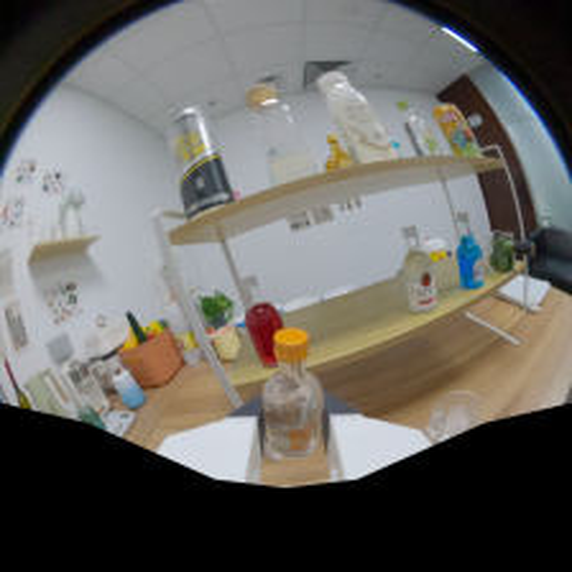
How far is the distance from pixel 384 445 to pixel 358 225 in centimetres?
209.7

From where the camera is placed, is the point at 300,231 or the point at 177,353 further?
the point at 300,231

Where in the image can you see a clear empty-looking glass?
[453,414]

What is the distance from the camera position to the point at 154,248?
1334 millimetres

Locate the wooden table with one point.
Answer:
(537,371)

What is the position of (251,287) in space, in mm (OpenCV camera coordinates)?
(-35, 0, 226)

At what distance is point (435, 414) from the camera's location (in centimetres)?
18.0

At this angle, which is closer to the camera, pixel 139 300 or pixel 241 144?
pixel 139 300

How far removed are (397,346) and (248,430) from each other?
1.456 feet

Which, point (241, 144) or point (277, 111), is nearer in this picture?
point (277, 111)

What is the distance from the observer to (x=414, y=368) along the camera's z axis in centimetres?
34.2

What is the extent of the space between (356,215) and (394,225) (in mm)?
413

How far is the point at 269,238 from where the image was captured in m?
1.993

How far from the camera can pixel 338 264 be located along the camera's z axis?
80.05 inches

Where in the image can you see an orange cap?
(292, 343)

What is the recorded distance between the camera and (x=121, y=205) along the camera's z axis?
1.016m

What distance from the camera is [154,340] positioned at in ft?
1.897

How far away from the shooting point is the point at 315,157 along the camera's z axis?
1.830 m

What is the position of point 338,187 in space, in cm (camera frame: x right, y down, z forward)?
(5.3, -10.2, 20.7)
